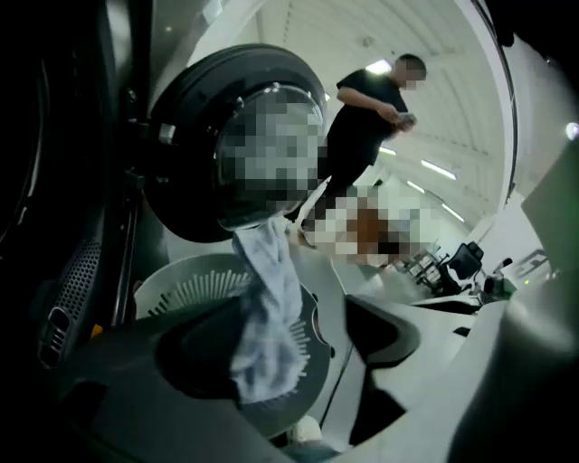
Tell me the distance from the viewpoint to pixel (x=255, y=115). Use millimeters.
In camera coordinates, pixel (x=255, y=115) has a depth of 153 mm.
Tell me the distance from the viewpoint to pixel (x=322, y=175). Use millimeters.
In camera coordinates, pixel (x=322, y=175) has a depth of 931 mm.
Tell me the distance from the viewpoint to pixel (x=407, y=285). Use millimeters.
In camera coordinates, pixel (x=407, y=285) has a depth of 1344 mm.
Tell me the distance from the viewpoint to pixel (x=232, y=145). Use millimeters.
In camera coordinates, pixel (x=232, y=145) has a depth of 159 mm.
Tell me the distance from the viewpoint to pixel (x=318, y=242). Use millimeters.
In camera coordinates, pixel (x=318, y=242) has a depth of 1258 mm.
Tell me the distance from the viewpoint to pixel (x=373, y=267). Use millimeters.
In camera coordinates, pixel (x=373, y=267) has a depth of 1222 mm.
